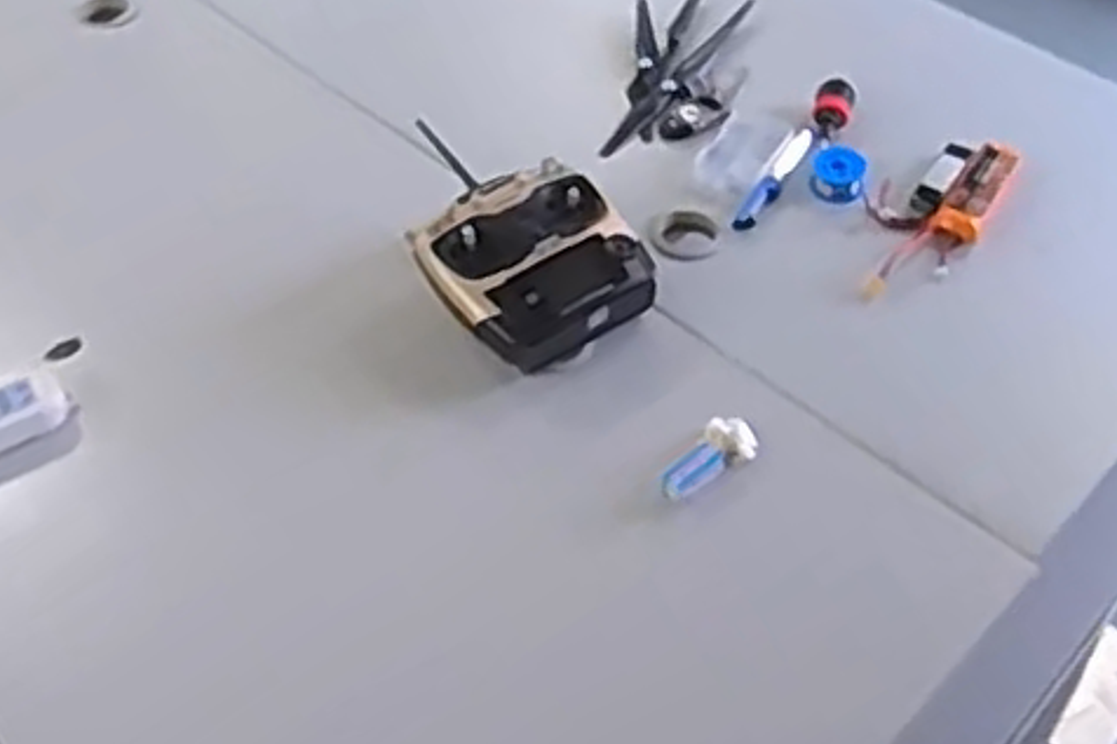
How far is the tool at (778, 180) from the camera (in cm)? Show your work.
Opposite edges: (809, 127), (734, 231)
Actual size parallel to the image plane ≈ 13.0 cm
Size in pixels = √((809 − 734)² + (231 − 127)²) = 128 px
Focal length ≈ 1310 px
Depth = focal length × actual size / size in pixels = 1310 × 13.0 / 128 = 133.0 cm
